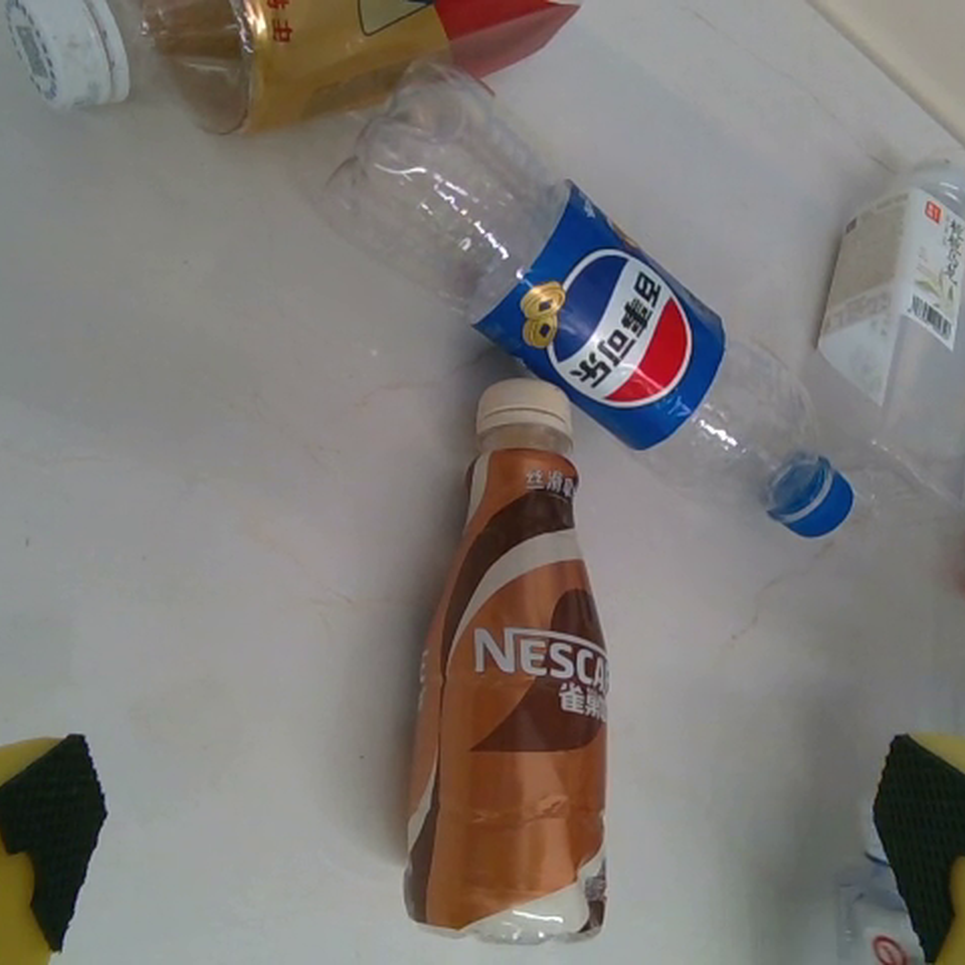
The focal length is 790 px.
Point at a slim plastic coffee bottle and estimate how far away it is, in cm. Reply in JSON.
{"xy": [505, 704], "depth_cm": 20.6}
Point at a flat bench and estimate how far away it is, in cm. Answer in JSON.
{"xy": [127, 503], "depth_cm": 22.1}
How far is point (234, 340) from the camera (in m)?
0.245
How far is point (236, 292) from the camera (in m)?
0.248
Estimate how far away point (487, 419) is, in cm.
26.2
